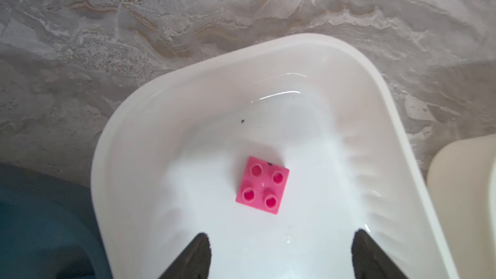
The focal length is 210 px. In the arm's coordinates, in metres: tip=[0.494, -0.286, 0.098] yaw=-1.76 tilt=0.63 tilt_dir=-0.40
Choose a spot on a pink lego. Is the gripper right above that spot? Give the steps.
Pink lego: pixel (262, 186)
Where the gripper would land: (265, 212)
Offset right in the image ≈ -0.002 m
Offset up in the image ≈ 0.017 m
Image right, in the arm's axes = (cos(yaw), sin(yaw)) = (cos(-1.76), sin(-1.76)) = (-0.188, -0.982)
Image up, in the arm's axes = (-sin(yaw), cos(yaw)) = (0.982, -0.188)
Move = offset right × image right + offset up × image up = -0.002 × (-0.188, -0.982) + 0.017 × (0.982, -0.188) = (0.017, -0.001) m
New position = tip + move = (0.494, -0.286) + (0.017, -0.001) = (0.511, -0.287) m
Distance to move = √(0.017² + (-0.001)²) = 0.017 m
Lined up (within 0.02 m)? 0.017 < 0.02, so yes
